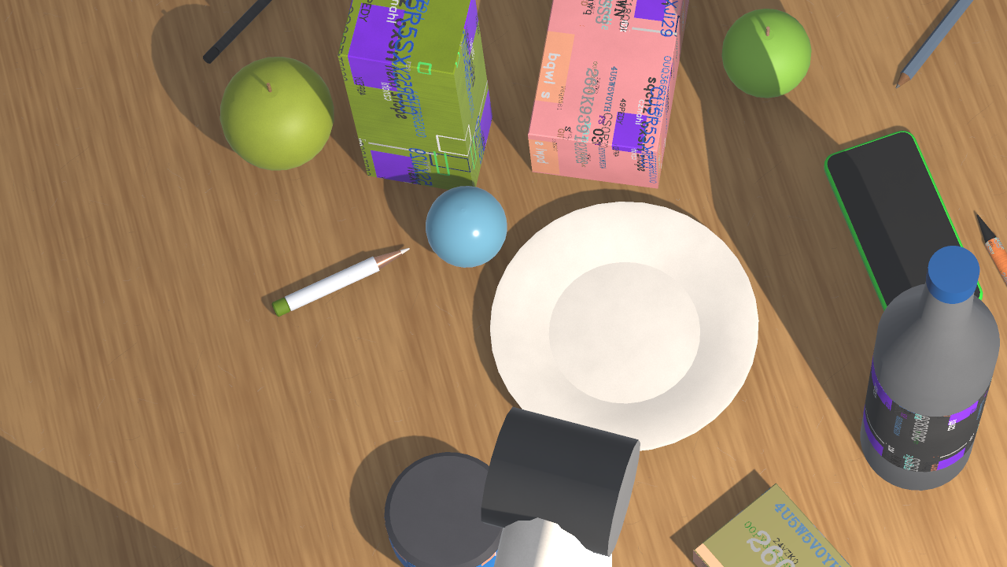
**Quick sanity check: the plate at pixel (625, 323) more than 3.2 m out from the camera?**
Nope

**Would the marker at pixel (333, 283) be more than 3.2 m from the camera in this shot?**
Nope

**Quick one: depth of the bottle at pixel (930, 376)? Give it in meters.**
1.77

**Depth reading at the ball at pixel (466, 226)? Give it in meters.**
1.99

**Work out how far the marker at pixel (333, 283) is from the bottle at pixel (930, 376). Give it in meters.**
0.46

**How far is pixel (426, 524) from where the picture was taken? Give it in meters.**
1.93

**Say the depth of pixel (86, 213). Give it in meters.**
2.07

